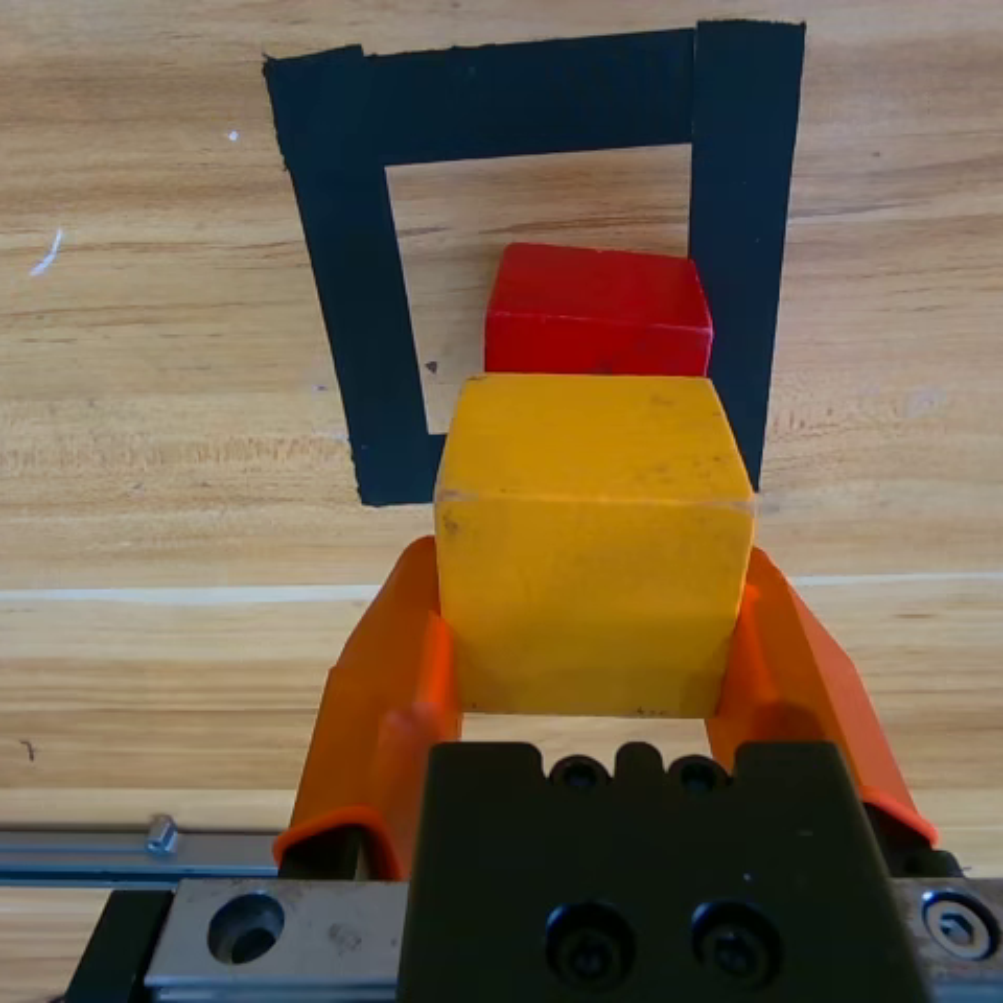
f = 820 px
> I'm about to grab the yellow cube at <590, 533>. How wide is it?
The breadth of the yellow cube at <590, 533> is about 0.042 m.
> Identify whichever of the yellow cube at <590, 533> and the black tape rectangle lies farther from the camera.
Comparing the black tape rectangle and the yellow cube at <590, 533>, the more distant object is the black tape rectangle.
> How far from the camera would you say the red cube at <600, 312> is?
In camera coordinates, the red cube at <600, 312> has a depth of 0.144 m.
